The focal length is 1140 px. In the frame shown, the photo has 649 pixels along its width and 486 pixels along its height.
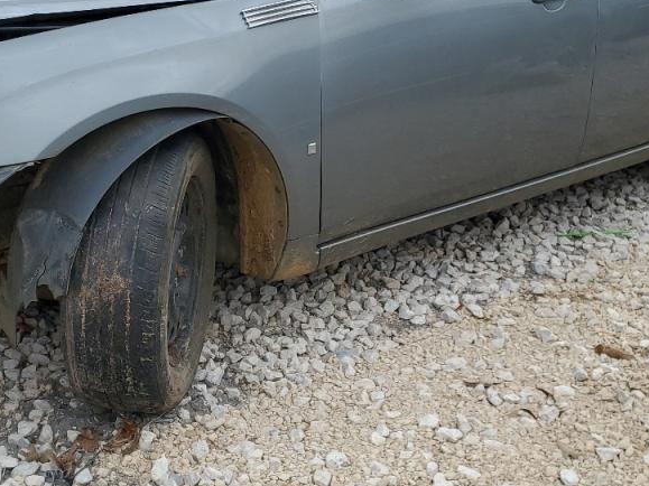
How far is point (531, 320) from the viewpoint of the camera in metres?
3.89

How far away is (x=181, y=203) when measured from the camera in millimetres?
2918

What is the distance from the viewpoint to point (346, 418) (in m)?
3.25

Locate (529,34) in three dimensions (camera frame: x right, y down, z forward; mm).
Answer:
(645, -663, 3675)

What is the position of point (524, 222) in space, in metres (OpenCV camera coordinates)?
(0.78, -0.09, 4.66)

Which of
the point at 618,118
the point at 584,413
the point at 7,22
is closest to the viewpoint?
the point at 7,22

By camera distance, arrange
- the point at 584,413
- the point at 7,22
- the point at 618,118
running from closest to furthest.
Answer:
the point at 7,22 → the point at 584,413 → the point at 618,118

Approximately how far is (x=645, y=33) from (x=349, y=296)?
4.55ft

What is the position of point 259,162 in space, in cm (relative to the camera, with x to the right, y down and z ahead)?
(-18, -22, 315)

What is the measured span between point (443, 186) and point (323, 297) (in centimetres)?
59

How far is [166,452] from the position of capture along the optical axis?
3020 mm

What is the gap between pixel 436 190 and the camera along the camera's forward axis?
12.0 feet

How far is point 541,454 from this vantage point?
3.14m

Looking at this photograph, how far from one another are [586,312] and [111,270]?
183 centimetres

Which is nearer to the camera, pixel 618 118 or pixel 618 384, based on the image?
pixel 618 384

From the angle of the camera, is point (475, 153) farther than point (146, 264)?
Yes

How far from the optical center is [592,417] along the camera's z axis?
3.33 meters

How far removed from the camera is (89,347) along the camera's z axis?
9.34 feet

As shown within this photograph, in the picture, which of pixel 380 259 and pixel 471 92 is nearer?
pixel 471 92

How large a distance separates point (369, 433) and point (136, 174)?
0.97m

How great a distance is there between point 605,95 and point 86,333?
2.11 metres

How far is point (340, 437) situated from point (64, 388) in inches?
31.4

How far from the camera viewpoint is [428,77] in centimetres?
342
